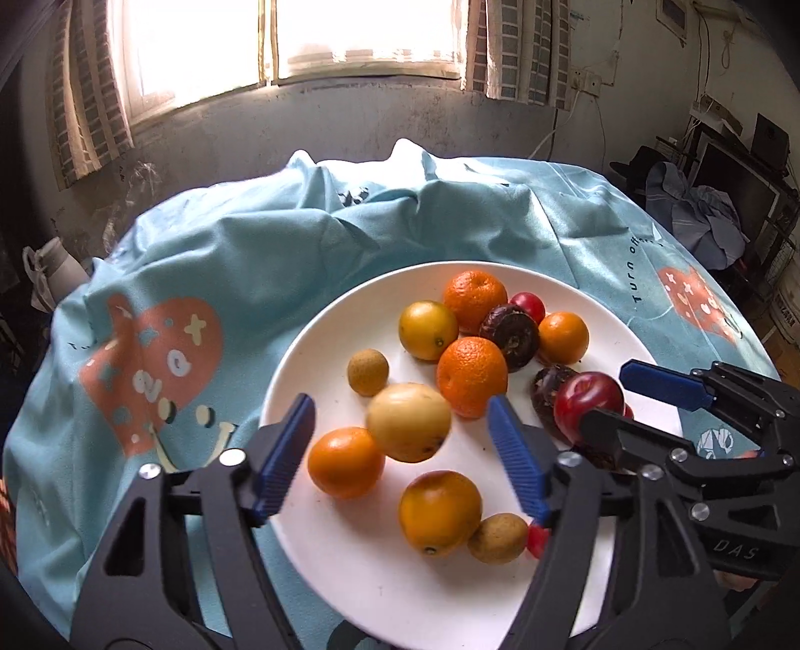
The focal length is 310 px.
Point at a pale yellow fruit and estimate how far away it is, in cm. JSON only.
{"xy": [408, 423], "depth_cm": 10.9}
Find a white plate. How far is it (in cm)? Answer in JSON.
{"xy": [360, 575], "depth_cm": 10.1}
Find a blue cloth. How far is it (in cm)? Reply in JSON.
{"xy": [240, 260], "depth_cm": 21.0}
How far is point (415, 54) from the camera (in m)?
0.627
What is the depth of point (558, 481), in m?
0.069
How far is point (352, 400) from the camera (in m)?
0.180
